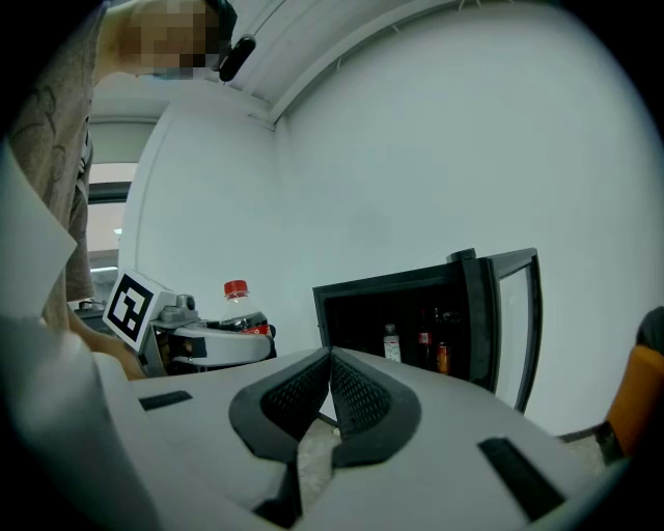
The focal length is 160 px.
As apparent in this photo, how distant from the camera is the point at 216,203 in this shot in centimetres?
80.2

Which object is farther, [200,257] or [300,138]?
[300,138]

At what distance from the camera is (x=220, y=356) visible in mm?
105

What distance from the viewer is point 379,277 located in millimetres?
315

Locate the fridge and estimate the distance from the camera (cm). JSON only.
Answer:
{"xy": [415, 322], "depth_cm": 51.3}

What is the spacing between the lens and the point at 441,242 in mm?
550

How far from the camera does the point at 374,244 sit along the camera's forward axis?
0.730 meters

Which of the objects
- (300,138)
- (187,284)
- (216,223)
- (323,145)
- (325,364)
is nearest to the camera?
(325,364)

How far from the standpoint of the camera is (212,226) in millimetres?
765

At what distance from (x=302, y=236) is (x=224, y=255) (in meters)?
0.491

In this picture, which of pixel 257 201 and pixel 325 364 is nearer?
pixel 325 364

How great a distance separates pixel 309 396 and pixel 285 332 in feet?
3.174

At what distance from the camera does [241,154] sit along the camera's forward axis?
980 mm

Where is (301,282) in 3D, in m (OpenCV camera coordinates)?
(-0.206, 0.115, 1.014)

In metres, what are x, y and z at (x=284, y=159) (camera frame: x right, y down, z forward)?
(-0.404, -0.894, 1.145)

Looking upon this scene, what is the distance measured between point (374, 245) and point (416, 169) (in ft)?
1.342

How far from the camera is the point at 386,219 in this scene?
694 mm

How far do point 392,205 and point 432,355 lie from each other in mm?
637
